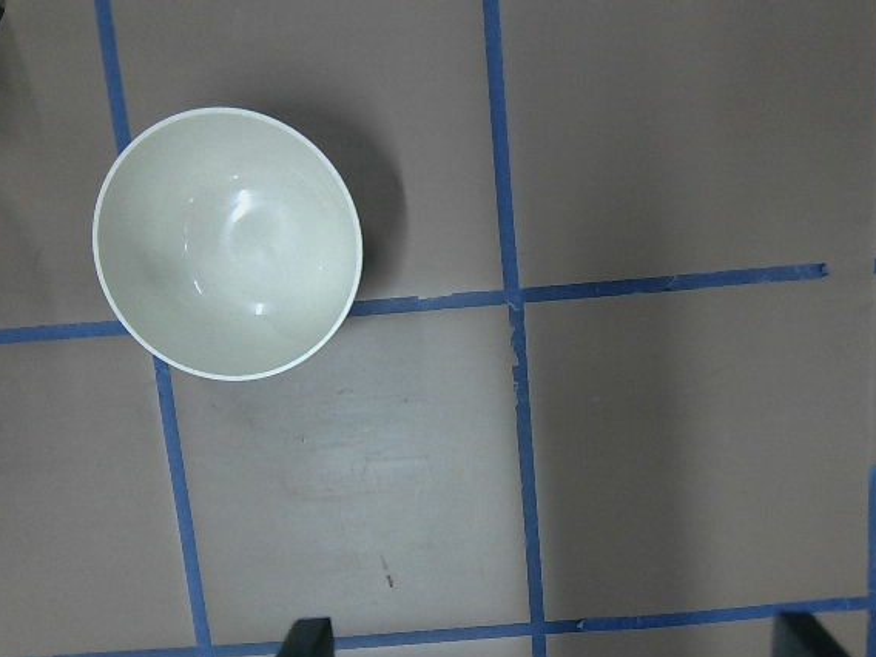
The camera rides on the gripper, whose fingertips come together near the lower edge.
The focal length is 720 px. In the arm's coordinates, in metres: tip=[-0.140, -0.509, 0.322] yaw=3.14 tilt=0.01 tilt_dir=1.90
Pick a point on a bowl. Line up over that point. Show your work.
Bowl: pixel (227, 235)
Going straight down, the gripper lands at: (512, 396)
Error right in the picture ≈ -0.184 m
Error up in the picture ≈ 0.112 m
Picture right, in the arm's axes = (cos(yaw), sin(yaw)) = (cos(3.14), sin(3.14)) = (-1.000, 0.002)
Picture up, in the arm's axes = (-sin(yaw), cos(yaw)) = (-0.002, -1.000)
Move = error right × picture right + error up × picture up = -0.184 × (-1.000, 0.002) + 0.112 × (-0.002, -1.000) = (0.184, -0.112) m
Target = tip + move = (-0.140, -0.509) + (0.184, -0.112) = (0.044, -0.621) m
Distance to move = √(0.184² + (-0.112)²) = 0.215 m
Already lined up (within 0.02 m)? 0.215 ≥ 0.02, so no
